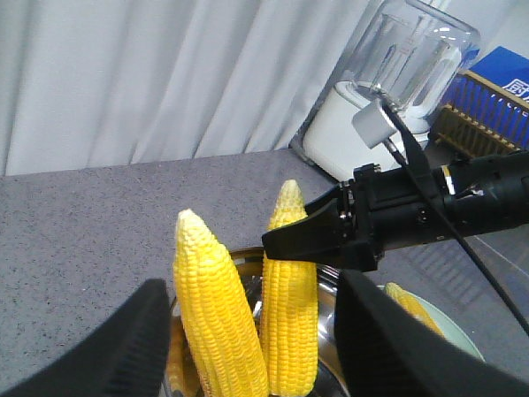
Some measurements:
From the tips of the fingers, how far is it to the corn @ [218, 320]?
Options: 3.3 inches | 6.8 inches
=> 6.8 inches
